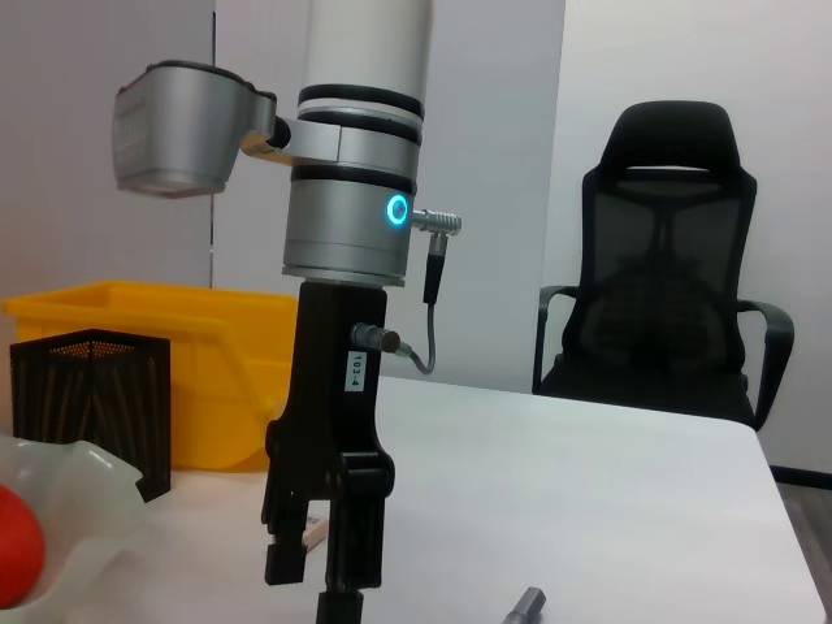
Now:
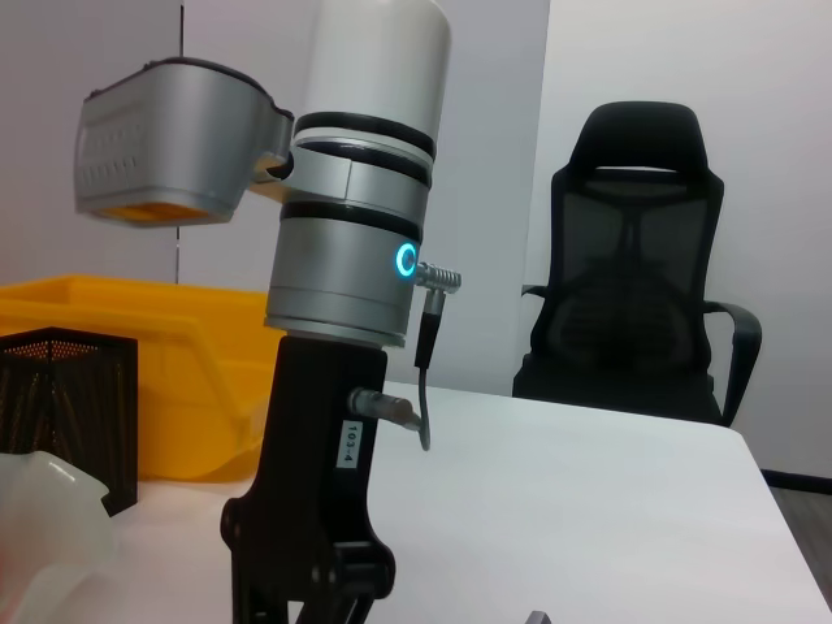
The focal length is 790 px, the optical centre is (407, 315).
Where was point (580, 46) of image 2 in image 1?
[610, 46]
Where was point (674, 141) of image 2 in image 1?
[706, 139]
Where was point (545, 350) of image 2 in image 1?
[577, 350]
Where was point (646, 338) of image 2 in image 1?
[679, 338]
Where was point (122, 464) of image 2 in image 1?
[157, 455]
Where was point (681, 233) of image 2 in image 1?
[714, 232]
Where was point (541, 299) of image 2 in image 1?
[572, 300]
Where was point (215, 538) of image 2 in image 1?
[240, 522]
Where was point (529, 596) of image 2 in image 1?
[530, 576]
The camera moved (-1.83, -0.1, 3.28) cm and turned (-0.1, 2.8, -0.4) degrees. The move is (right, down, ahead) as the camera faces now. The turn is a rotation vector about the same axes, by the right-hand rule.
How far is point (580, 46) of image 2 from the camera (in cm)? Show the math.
In image 1: (610, 46)
Lens distortion: small
With the camera's turn undone = (610, 46) rotated by (0.1, -2.8, 0.4) degrees = (571, 49)
Disparity in x = 571 - 580 = -9 px, too small to triangulate
Depth: about 235.4 cm
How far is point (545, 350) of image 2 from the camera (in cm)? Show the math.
In image 1: (577, 350)
Lens distortion: small
With the camera's turn undone = (577, 350) rotated by (0.1, -2.8, 0.4) degrees = (537, 349)
Disparity in x = 537 - 545 = -8 px, too small to triangulate
Depth: about 231.2 cm
